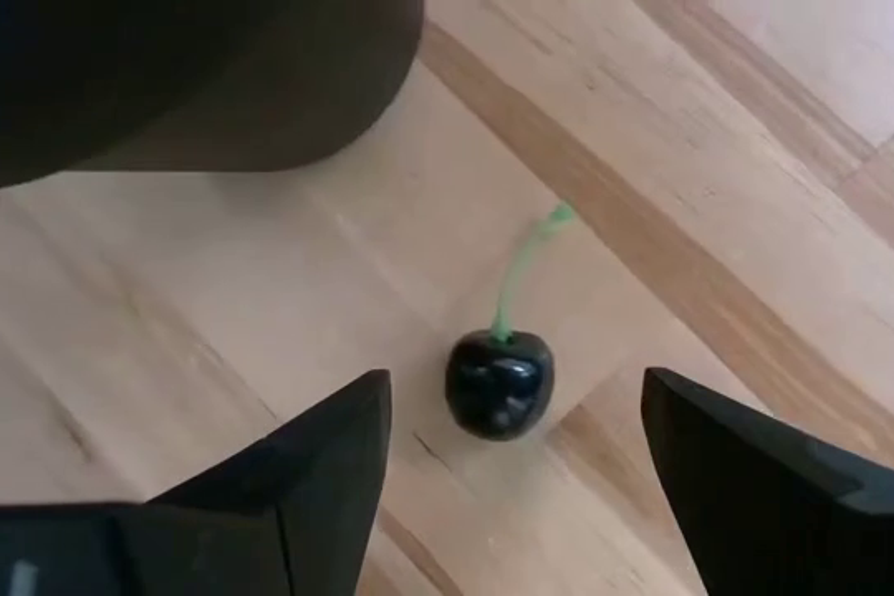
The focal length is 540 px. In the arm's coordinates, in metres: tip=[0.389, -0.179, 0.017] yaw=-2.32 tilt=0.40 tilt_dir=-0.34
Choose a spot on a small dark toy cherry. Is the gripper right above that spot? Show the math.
Small dark toy cherry: at (499, 384)
Spot straight below the gripper: (525, 387)
Error right in the picture ~ -0.005 m
Error up in the picture ~ 0.001 m
Picture right, in the arm's axes = (cos(yaw), sin(yaw)) = (cos(-2.32), sin(-2.32)) = (-0.681, -0.732)
Picture up, in the arm's axes = (-sin(yaw), cos(yaw)) = (0.732, -0.681)
Move = error right * picture right + error up * picture up = -0.005 * (-0.681, -0.732) + 0.001 * (0.732, -0.681) = (0.004, 0.003) m
New position = tip + move = (0.389, -0.179) + (0.004, 0.003) = (0.393, -0.176) m
Length of the move = sqrt(0.004**2 + 0.003**2) = 0.005 m
Lined up (within 0.02 m)? 0.005 < 0.02, so yes
